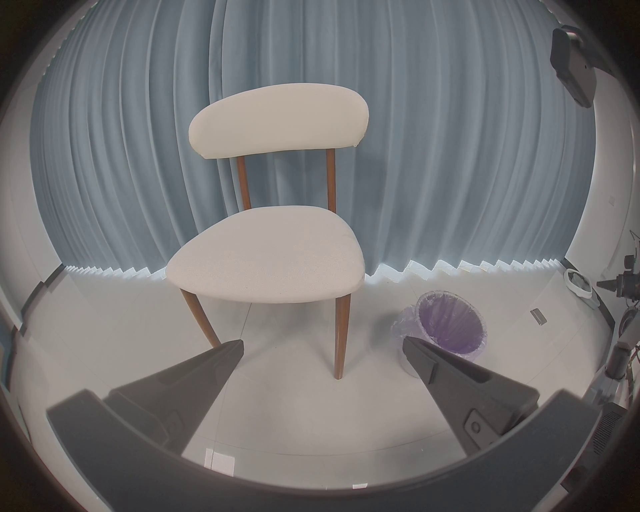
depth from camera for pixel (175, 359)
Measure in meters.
0.492
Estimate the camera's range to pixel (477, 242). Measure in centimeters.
83.6
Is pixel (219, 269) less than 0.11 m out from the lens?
no
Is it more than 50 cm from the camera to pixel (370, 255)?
yes
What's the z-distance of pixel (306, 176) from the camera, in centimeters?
67.4
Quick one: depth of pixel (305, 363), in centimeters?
54.5
